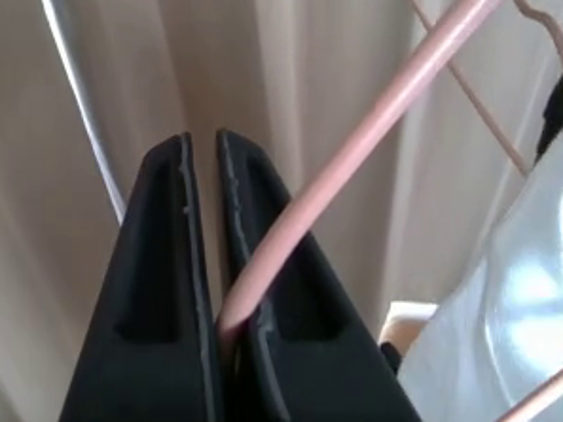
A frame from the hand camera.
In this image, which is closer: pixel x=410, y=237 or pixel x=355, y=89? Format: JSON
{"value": "pixel x=355, y=89"}
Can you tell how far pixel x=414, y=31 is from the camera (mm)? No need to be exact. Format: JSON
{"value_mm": 738}
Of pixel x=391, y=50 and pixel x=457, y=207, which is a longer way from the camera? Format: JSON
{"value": "pixel x=457, y=207"}
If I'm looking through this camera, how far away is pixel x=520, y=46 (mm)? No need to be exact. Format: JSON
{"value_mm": 777}
